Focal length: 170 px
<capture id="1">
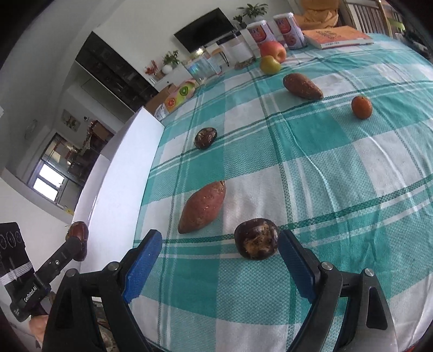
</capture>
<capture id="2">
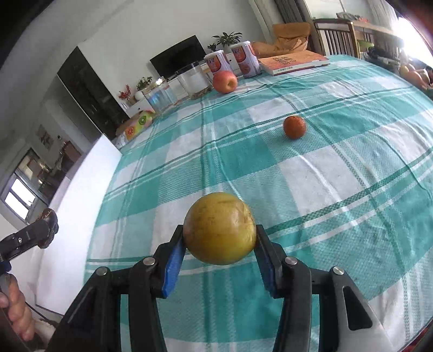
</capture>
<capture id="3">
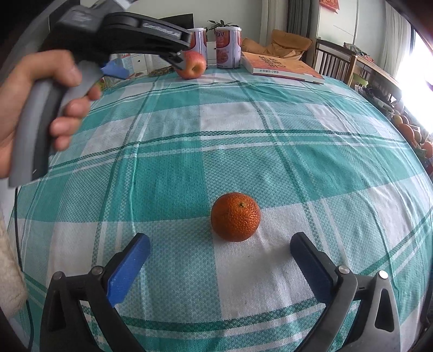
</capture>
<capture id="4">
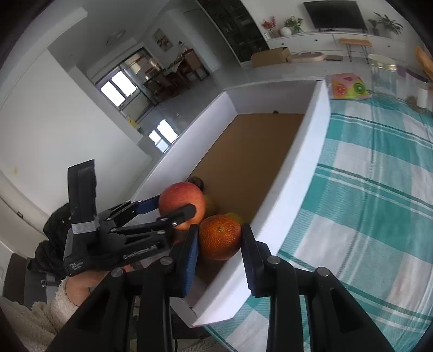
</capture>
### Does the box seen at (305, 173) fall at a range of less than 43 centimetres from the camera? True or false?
True.

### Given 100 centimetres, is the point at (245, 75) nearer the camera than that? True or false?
False.

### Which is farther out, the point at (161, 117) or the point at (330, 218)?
The point at (161, 117).

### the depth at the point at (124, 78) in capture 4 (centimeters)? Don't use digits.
Three hundred fifty centimetres.

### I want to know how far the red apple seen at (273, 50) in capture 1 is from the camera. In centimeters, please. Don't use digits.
Twenty-nine centimetres.

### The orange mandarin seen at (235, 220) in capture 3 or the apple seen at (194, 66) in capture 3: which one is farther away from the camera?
The apple.

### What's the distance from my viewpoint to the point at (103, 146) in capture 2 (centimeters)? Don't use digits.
Thirty-nine centimetres.

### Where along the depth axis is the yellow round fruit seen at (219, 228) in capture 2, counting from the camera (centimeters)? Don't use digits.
Nine centimetres.

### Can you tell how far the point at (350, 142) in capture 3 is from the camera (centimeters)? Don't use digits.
Eighteen centimetres.

